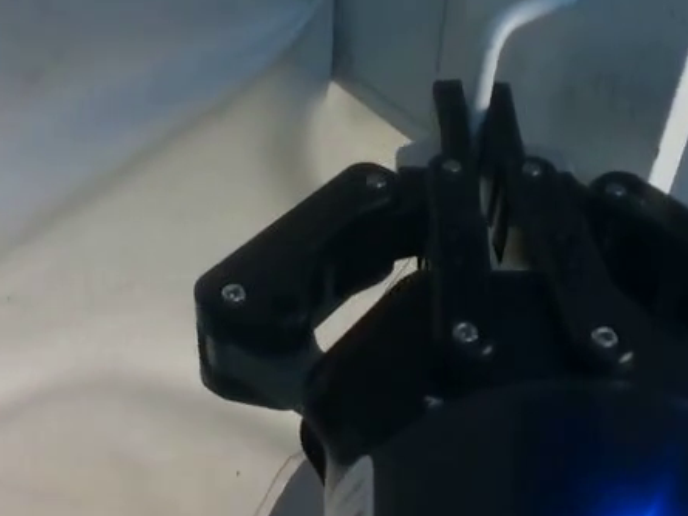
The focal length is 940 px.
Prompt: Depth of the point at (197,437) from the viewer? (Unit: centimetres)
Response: 73.8 cm

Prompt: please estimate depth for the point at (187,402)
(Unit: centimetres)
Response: 70.4 cm

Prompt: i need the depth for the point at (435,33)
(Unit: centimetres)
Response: 50.5 cm

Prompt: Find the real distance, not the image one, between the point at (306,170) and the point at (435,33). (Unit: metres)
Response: 0.157 m

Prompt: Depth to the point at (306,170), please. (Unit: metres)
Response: 0.629 m

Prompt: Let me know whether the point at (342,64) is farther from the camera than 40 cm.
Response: yes

